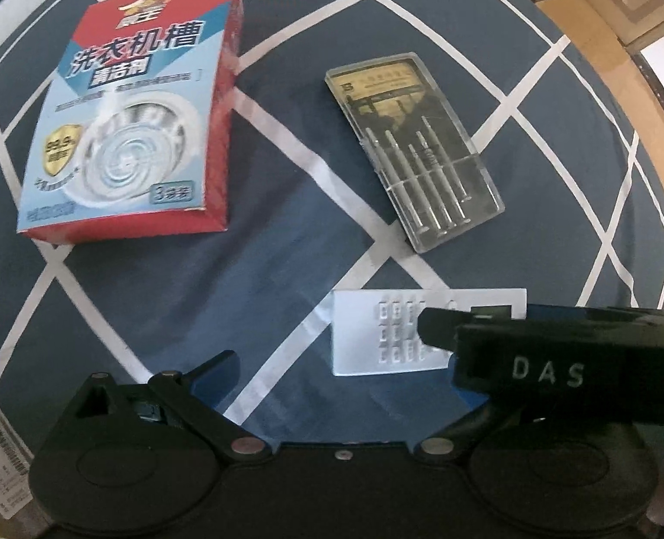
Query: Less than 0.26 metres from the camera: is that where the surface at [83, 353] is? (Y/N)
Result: Y.
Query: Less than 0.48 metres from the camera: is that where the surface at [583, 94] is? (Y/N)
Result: Y.
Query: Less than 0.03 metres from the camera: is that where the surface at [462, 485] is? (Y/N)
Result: N.
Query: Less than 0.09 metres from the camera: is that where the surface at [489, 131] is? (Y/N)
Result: N.
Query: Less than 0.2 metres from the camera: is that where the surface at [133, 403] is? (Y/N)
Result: Y.
